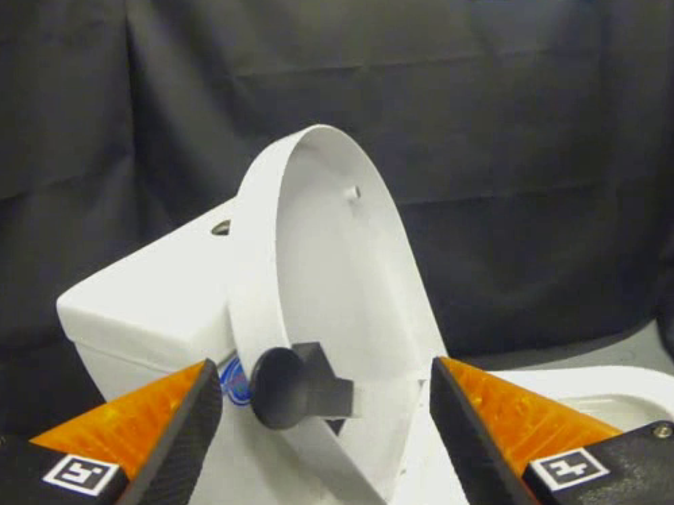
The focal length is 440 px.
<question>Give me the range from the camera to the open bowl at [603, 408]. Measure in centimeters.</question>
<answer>48.8</answer>
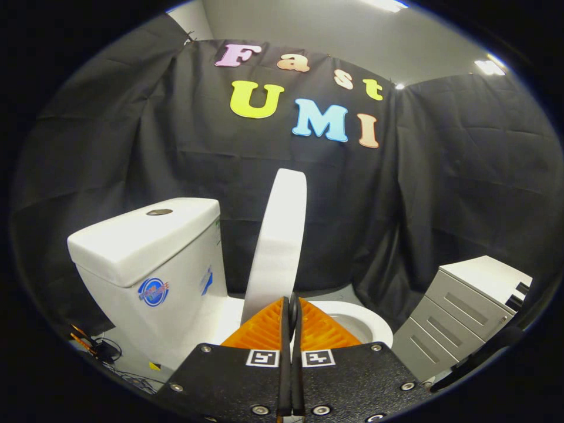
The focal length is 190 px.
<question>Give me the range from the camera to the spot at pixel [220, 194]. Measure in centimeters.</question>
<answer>96.9</answer>
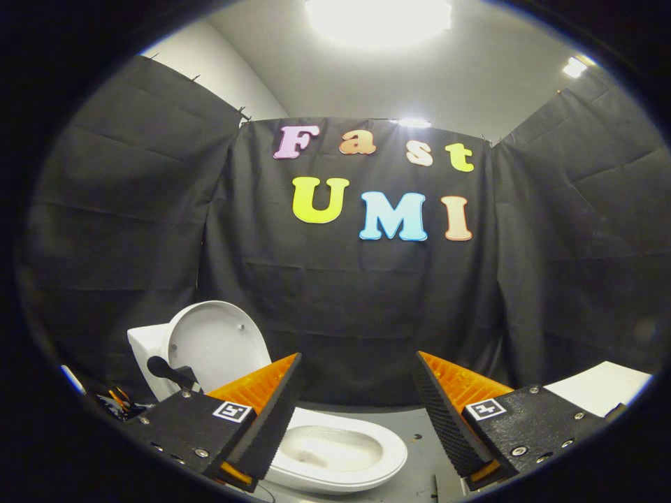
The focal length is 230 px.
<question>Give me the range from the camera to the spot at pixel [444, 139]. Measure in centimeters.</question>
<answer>135.2</answer>
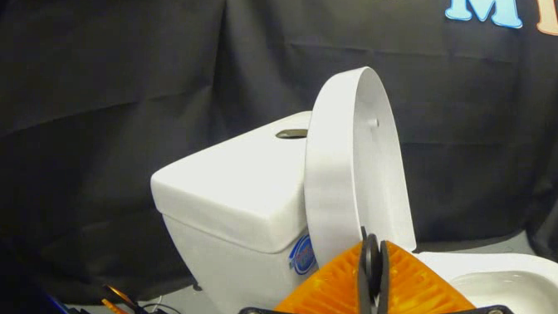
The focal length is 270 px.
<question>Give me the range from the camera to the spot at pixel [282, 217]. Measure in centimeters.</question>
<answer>16.5</answer>
